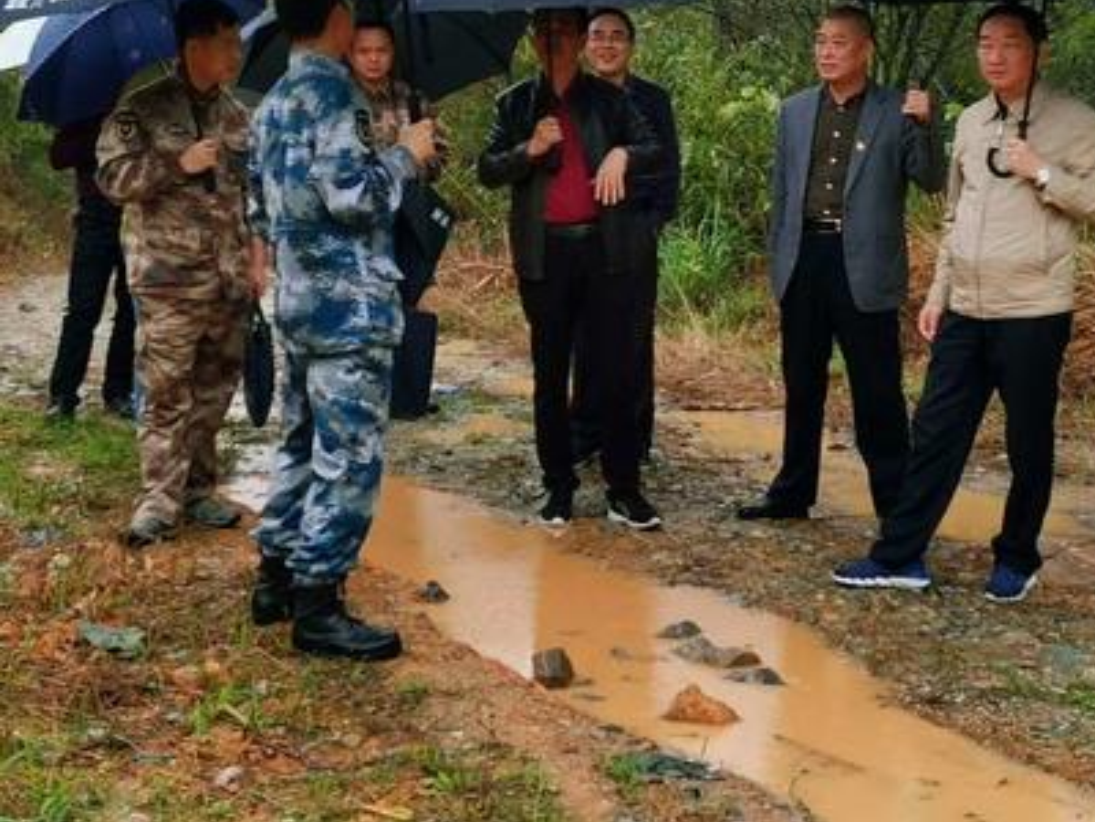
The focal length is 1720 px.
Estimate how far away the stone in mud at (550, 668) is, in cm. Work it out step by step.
Edges: (531, 668), (574, 668)
Real size ≈ 10.7 cm
Apparent size = 574 - 531 = 43 px
Distance = focal length · real size / apparent size = 1720 · 10.7 / 43 = 428.0 cm
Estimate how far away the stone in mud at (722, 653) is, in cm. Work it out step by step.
Edges: (678, 644), (759, 664)
Real size ≈ 22.0 cm
Apparent size = √((759 - 678)² + (664 - 644)²) = 83 px
Distance = focal length · real size / apparent size = 1720 · 22.0 / 83 = 455.9 cm
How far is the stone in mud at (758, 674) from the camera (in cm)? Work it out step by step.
Edges: (727, 670), (782, 679)
Real size ≈ 14.5 cm
Apparent size = √((782 - 727)² + (679 - 670)²) = 56 px
Distance = focal length · real size / apparent size = 1720 · 14.5 / 56 = 445.4 cm
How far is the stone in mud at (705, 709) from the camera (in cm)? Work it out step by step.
Edges: (668, 706), (739, 717)
Real size ≈ 17.1 cm
Apparent size = √((739 - 668)² + (717 - 706)²) = 72 px
Distance = focal length · real size / apparent size = 1720 · 17.1 / 72 = 408.5 cm
